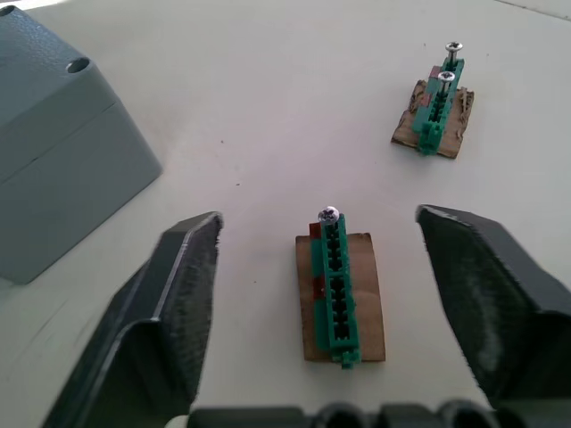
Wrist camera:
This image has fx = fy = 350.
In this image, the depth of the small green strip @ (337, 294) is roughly 108 millimetres.
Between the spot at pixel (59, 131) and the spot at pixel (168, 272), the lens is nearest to the spot at pixel (168, 272).
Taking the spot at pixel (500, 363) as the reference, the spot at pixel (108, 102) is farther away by 54 millimetres.
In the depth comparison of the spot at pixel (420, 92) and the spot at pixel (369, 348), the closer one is the spot at pixel (369, 348).
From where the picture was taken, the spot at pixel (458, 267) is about 79 millimetres away.
